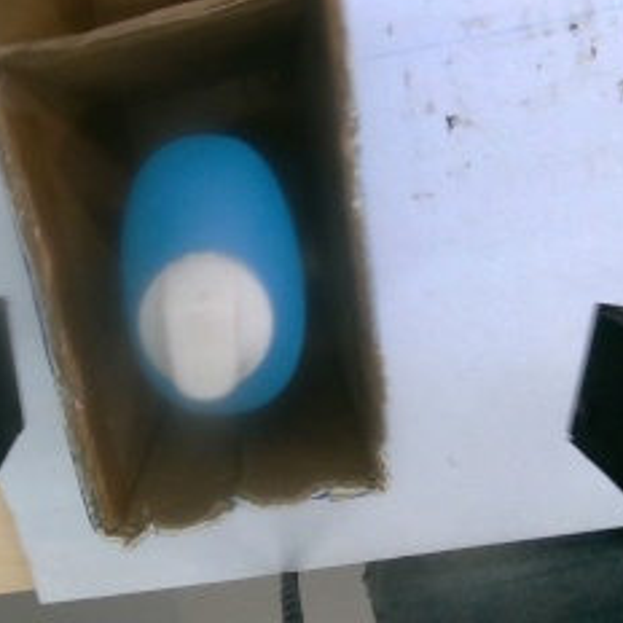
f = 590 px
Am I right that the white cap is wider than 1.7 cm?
Yes
